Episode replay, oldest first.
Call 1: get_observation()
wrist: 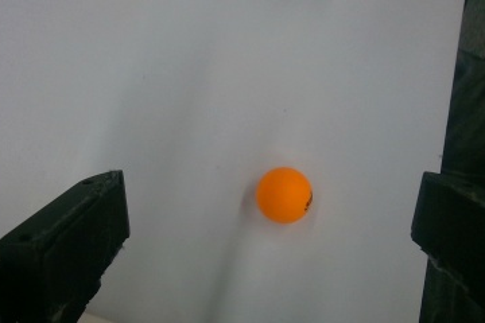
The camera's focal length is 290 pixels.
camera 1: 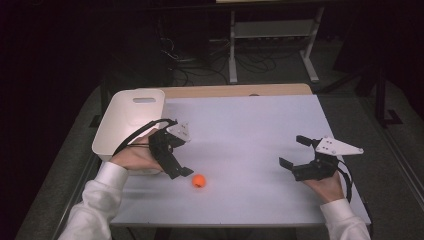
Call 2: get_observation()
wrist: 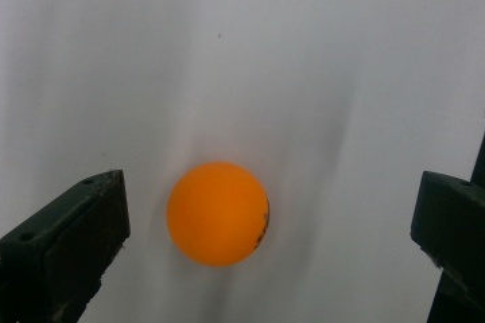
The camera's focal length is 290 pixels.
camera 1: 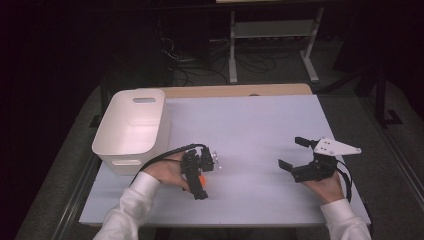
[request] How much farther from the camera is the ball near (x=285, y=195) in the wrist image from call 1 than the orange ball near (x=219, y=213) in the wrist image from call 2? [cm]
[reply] 9.5 centimeters
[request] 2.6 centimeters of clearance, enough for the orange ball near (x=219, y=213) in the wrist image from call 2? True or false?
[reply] false
